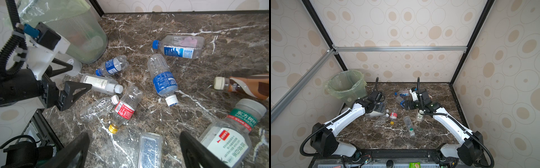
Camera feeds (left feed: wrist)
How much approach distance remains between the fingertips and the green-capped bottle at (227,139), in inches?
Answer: It's 2.2 inches.
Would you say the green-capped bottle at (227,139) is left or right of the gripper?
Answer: Confirmed: right.
